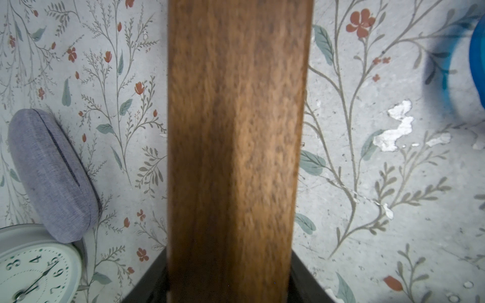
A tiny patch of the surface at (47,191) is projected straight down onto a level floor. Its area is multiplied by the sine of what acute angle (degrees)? 75 degrees.
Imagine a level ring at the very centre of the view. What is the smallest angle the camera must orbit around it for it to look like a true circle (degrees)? 17 degrees.
